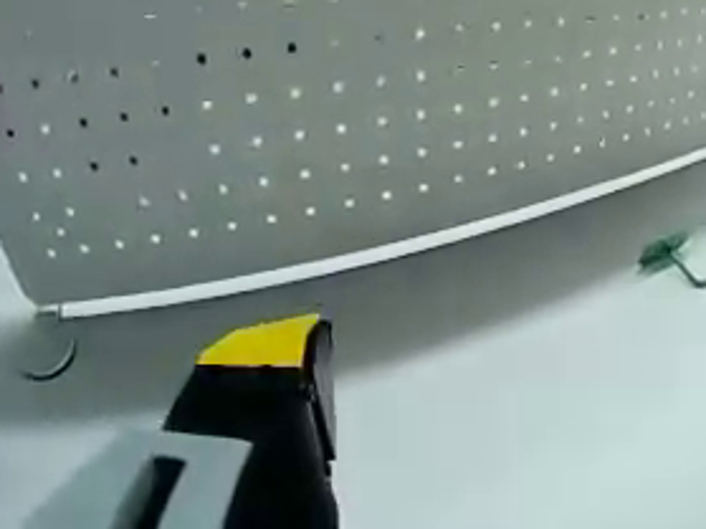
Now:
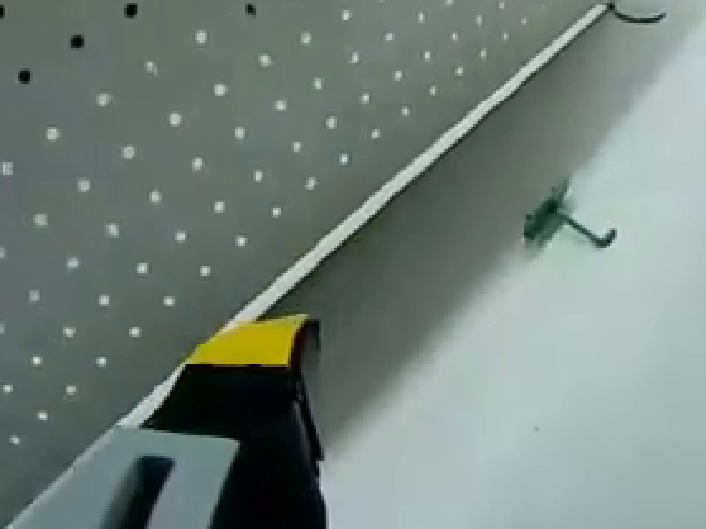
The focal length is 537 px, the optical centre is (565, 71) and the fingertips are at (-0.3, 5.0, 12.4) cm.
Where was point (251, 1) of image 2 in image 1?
[465, 24]
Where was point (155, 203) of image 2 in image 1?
[339, 133]
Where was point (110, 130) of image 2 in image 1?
[328, 65]
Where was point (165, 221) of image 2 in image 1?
[340, 149]
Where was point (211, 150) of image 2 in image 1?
[397, 117]
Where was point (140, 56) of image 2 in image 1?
[370, 26]
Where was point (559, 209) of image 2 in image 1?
[673, 253]
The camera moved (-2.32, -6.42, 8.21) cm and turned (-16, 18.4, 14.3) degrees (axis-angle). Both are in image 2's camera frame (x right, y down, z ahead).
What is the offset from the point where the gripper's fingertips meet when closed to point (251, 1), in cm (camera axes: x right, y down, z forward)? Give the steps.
Same point in image 1: (465, 24)
Lens distortion: too large to triangulate
Depth ≈ 20.3 cm
Right of the camera ≈ -13.6 cm
Down from the camera ≈ -3.0 cm
From the fingertips = (right, down, depth) − fingertips = (-13.6, -3.0, 20.3) − (-0.3, 5.0, 12.4) = (-13.3, -8.0, 7.9) cm
Would closing now pinch that exact spot? no
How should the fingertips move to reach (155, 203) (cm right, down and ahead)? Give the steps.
Same point in image 1: (339, 133)
Lens distortion: too large to triangulate
Depth ≈ 17.7 cm
Right of the camera ≈ -17.8 cm
Down from the camera ≈ 5.7 cm
From the fingertips = (right, down, depth) − fingertips = (-17.8, 5.7, 17.7) − (-0.3, 5.0, 12.4) = (-17.5, 0.7, 5.3) cm
Would closing now pinch that exact spot? no
